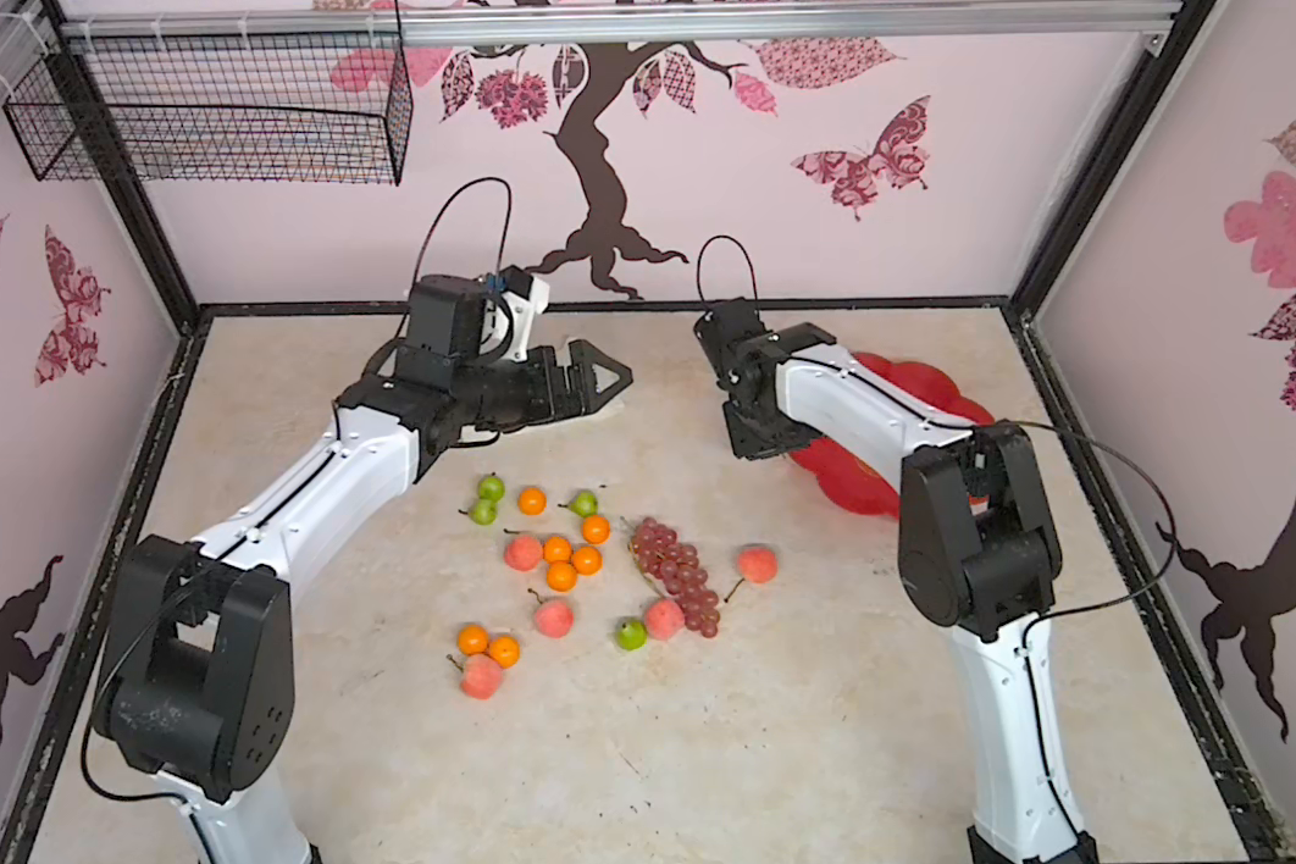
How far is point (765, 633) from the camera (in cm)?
93.7
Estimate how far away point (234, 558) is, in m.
0.495
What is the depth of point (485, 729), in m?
0.875
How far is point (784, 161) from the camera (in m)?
1.122
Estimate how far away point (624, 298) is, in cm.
126.0
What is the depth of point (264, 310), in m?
1.265
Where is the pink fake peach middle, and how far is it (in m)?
(553, 618), 0.906 m
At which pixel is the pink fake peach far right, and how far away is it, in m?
(756, 564), 0.945 m
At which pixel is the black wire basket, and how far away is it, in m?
(87, 120), 0.972 m
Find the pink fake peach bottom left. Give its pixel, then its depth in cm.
(481, 677), 86.7 cm
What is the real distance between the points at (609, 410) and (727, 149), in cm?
35.7
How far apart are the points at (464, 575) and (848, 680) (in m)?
0.419
